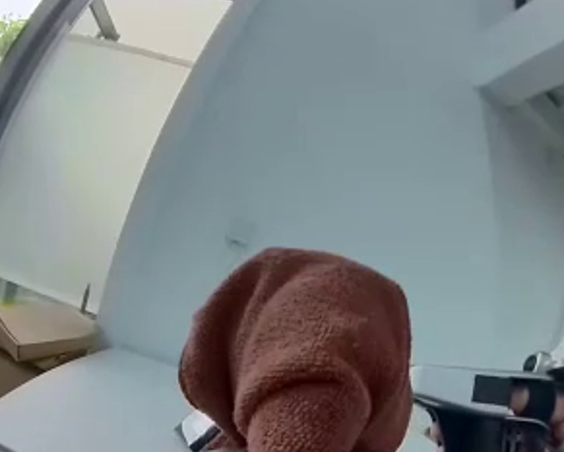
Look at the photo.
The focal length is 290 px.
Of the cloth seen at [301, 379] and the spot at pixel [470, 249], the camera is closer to the cloth seen at [301, 379].
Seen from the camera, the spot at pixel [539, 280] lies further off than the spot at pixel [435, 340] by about 228 millimetres.
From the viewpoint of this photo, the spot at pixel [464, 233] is 1221 millimetres away.
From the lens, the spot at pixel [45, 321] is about 697 millimetres away.
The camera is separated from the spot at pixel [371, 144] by 1170 millimetres.
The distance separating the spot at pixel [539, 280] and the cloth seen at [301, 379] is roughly 1942 millimetres.
